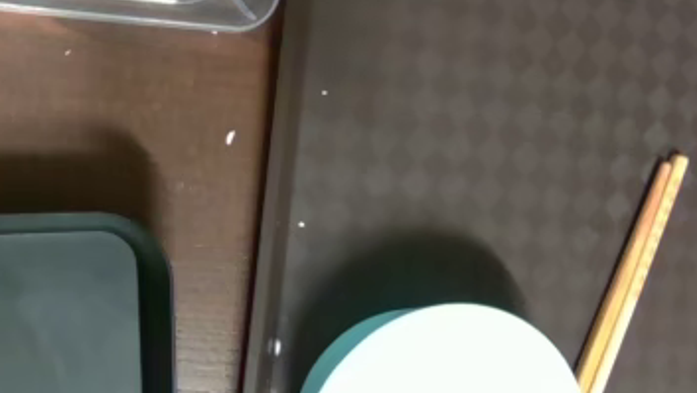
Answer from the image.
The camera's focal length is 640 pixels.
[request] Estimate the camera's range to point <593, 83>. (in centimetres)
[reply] 32.0 cm from the camera.
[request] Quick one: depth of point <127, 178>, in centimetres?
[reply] I'd say 24.6 cm.
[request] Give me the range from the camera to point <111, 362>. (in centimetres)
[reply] The depth is 24.3 cm.
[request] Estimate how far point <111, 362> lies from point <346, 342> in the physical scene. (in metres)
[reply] Looks like 0.094 m.
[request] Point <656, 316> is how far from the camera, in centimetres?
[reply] Maybe 33.8 cm.
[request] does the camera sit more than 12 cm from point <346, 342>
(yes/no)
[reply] Yes
